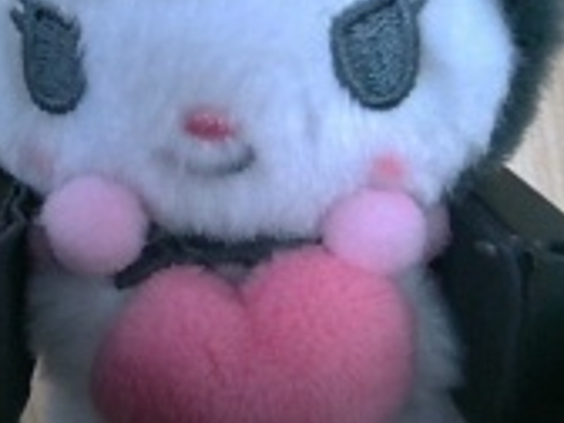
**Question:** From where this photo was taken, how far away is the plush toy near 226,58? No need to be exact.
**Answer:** 7 centimeters

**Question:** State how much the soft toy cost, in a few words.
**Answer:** Can't tell from the photo.

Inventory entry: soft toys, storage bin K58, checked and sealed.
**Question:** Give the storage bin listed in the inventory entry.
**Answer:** The storage bin is K58.

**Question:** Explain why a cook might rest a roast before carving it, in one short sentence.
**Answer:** Resting helps the meat hold on to its juices when it is cut.

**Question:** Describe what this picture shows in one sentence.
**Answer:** A close-up of a white and dark plush character with embroidered eyes, two pale pink pom-poms and a fuzzy pink heart, with dark gripper-like parts at either side.

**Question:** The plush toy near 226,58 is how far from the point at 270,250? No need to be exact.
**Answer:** 2 centimeters

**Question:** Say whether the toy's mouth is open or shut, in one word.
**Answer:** Shut

